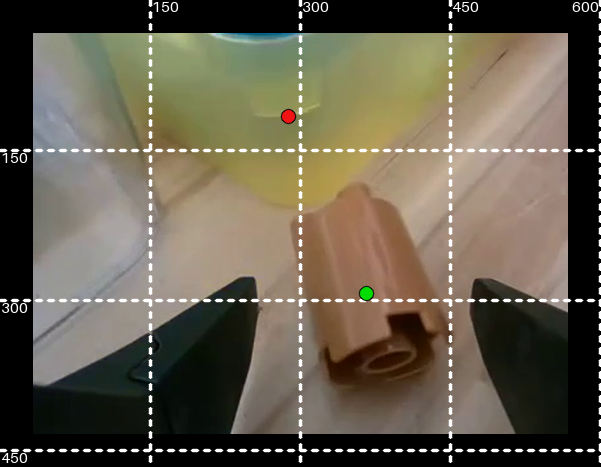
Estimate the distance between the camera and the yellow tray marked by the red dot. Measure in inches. 4.7 in.
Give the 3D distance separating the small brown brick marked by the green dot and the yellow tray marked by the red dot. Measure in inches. 2.2 in.
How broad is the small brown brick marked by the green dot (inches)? 1.1 in.
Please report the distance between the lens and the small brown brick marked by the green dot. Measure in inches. 3.8 in.
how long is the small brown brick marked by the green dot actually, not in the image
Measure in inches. 1.9 in.
